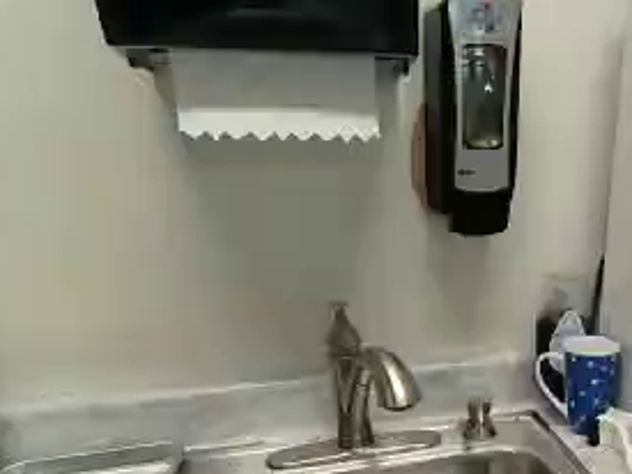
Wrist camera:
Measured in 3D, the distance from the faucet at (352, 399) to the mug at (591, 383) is 35.5 centimeters.
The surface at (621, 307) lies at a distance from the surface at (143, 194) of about 69.0 centimeters.
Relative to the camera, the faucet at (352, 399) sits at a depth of 75.4 centimeters.
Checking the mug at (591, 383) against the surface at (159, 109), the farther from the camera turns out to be the surface at (159, 109).
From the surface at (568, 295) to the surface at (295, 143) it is 47.3 centimeters.
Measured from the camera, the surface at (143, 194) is 85.6 centimeters away.
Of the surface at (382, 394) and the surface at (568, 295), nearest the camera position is the surface at (382, 394).
